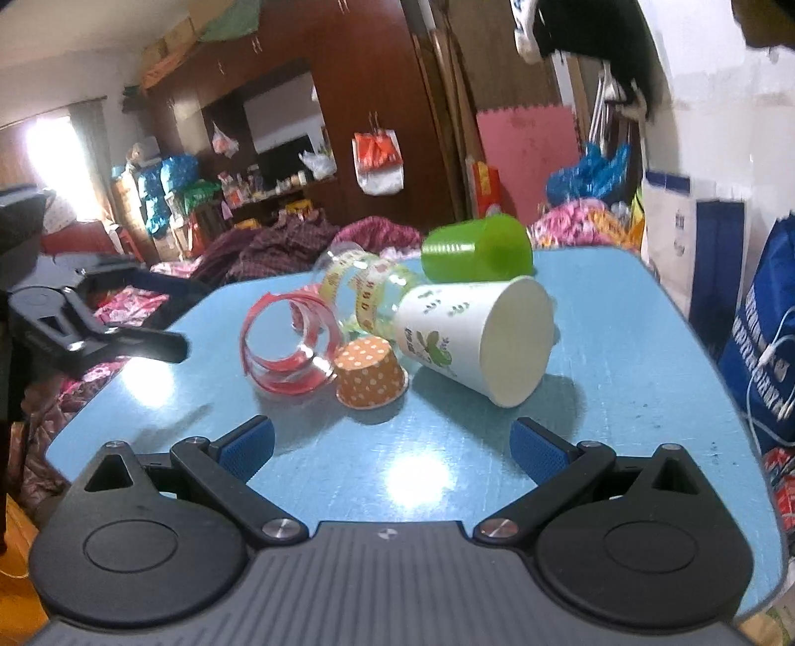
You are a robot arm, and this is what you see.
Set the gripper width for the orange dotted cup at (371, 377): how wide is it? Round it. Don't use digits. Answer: Four centimetres.
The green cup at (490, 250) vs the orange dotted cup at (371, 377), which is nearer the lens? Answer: The orange dotted cup.
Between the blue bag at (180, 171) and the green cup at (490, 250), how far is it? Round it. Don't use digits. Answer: Three hundred thirty-seven centimetres.
